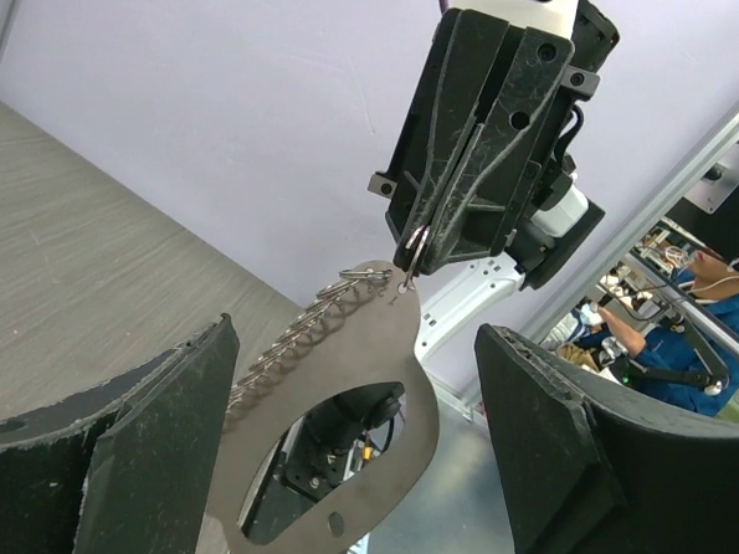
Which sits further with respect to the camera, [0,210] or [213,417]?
[0,210]

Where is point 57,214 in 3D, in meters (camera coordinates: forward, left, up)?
(0.654, 0.423, 0.085)

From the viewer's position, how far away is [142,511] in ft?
0.28

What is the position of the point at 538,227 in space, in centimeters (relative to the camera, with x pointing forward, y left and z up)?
(55.8, -19.3, 5.6)

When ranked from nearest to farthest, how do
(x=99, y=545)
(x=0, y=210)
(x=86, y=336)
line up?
(x=99, y=545), (x=86, y=336), (x=0, y=210)

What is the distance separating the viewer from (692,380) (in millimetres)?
1304

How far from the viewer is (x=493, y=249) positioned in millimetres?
240

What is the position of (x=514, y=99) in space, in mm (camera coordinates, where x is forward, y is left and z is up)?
(201, -60, 74)

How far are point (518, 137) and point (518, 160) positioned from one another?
0.02 metres

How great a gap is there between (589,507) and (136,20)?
2.916 ft

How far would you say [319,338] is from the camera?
0.18 metres

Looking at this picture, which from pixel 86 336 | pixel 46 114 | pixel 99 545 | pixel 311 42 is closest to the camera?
pixel 99 545

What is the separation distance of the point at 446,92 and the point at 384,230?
0.62 metres

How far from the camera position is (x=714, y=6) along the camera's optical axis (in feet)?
2.16

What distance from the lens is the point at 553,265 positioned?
0.57m

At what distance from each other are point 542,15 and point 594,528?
0.22m

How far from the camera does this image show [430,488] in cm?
66.9

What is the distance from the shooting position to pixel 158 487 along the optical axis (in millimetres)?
91

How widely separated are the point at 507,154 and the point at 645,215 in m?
0.68

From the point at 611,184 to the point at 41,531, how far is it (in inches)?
32.81

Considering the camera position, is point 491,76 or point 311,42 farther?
point 311,42

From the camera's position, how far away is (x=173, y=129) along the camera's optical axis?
80.1 cm

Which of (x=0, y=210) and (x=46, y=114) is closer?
(x=0, y=210)
